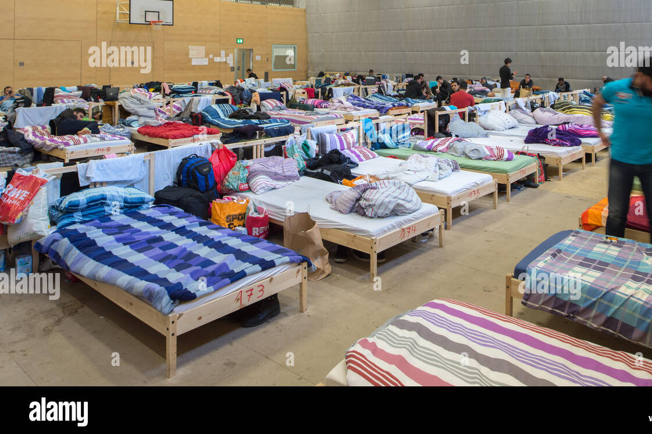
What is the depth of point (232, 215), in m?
4.395
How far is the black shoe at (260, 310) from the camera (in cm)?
329.3
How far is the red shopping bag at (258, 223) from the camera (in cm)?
430.9
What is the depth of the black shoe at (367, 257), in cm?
430.9
